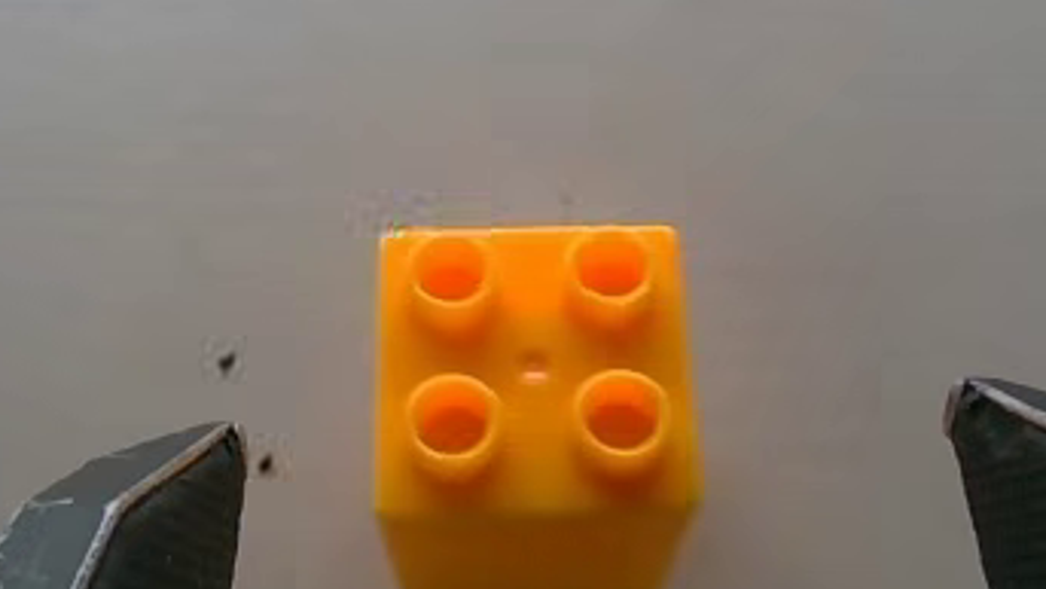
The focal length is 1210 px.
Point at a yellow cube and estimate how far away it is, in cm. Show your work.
Position in the image: (535, 392)
Edge pixels: (378, 423), (695, 417)
Span in pixels = sqrt((695 - 378)^2 + (423 - 417)^2) = 317 px
Actual span: about 2.9 cm
Distance = focal length * actual span / span in pixels = 1210 * 2.9 / 317 = 11.1 cm
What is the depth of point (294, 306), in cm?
15.6
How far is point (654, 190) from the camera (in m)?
0.164
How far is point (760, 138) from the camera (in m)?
0.167
